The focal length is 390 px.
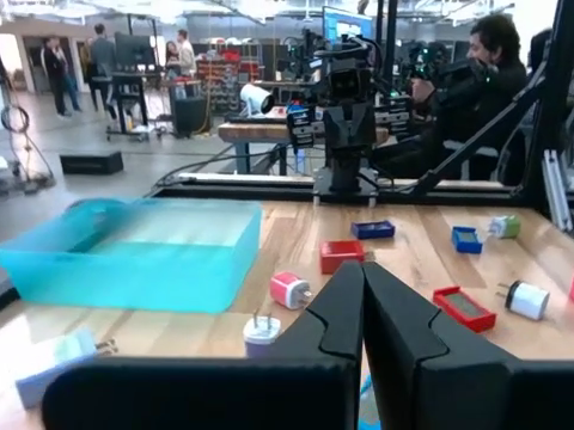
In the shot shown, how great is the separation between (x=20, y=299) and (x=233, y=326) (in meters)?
0.267

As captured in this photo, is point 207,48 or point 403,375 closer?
point 403,375

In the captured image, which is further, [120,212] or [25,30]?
[25,30]

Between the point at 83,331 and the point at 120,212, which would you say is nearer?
the point at 83,331

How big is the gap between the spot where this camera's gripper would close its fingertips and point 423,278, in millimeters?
402

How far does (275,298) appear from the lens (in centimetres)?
44.7

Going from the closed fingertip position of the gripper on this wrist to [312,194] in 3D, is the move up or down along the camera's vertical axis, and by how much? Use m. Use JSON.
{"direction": "up", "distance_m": 0.062}

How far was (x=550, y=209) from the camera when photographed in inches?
26.41

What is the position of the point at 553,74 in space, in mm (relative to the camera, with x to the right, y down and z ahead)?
(460, -244, 625)

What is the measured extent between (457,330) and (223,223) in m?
0.550

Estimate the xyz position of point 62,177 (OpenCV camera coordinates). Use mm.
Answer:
(-2199, -371, 4036)

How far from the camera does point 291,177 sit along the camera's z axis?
887mm

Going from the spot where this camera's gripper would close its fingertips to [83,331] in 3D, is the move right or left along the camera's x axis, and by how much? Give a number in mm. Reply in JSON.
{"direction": "left", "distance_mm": 207}

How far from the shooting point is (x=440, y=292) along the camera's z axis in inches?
16.81

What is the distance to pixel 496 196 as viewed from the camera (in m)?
0.719

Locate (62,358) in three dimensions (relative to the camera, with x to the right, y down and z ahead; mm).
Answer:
(-185, 120, 337)

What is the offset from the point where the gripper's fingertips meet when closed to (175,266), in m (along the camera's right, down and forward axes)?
(-0.136, 0.034, 0.309)

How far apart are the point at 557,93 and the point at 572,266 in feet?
1.106

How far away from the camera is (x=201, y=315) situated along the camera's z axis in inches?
17.06

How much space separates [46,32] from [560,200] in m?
5.160

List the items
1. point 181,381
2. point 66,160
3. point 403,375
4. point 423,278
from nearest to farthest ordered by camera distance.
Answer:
point 181,381
point 403,375
point 423,278
point 66,160

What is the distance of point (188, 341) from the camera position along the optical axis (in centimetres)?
39.6

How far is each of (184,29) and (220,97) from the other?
76.5cm

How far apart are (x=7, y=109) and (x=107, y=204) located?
14.708ft

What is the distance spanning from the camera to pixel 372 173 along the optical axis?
33.35 inches

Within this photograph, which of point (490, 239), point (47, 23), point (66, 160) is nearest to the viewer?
point (490, 239)

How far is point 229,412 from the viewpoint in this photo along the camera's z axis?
36mm
